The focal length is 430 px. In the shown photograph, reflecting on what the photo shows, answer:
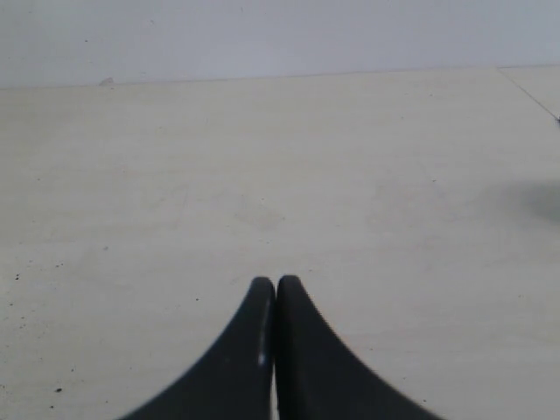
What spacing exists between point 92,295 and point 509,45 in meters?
0.651

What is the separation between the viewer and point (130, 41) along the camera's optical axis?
627 millimetres

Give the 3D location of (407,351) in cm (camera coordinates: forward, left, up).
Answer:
(28.0, -8.3, -10.3)

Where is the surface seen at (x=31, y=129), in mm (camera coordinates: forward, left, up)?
(553, 314, 81)

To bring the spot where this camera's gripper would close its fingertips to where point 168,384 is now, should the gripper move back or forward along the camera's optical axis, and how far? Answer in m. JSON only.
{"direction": "forward", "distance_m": 0.145}

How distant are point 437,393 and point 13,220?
0.378 m

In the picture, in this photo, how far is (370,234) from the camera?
371 mm

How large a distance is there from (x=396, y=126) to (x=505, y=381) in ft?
1.081

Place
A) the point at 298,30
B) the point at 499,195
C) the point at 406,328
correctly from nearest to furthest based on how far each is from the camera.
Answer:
the point at 406,328
the point at 499,195
the point at 298,30

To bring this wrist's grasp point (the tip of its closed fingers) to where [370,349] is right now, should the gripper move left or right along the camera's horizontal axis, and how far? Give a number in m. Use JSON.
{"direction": "right", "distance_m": 0.060}

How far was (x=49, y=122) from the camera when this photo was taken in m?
0.565

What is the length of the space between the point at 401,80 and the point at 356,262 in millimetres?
385

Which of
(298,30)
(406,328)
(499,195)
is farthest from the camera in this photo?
(298,30)

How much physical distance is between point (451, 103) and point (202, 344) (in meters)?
0.452

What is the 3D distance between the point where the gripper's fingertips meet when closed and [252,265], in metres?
0.228

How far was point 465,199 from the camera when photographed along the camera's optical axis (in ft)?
1.329

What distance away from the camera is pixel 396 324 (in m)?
0.297

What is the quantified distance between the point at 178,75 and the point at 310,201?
1.185ft

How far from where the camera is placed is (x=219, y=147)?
501mm

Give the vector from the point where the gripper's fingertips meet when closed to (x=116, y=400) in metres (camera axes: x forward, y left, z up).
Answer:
(0.138, 0.096, -0.092)

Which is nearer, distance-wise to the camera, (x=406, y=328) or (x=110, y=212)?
(x=406, y=328)

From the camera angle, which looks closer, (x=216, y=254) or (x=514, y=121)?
(x=216, y=254)

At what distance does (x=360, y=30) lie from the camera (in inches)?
24.66

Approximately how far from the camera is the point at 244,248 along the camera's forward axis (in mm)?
361

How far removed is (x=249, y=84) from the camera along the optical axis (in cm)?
64.9

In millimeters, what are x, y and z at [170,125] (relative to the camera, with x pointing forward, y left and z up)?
(550, 138, 85)
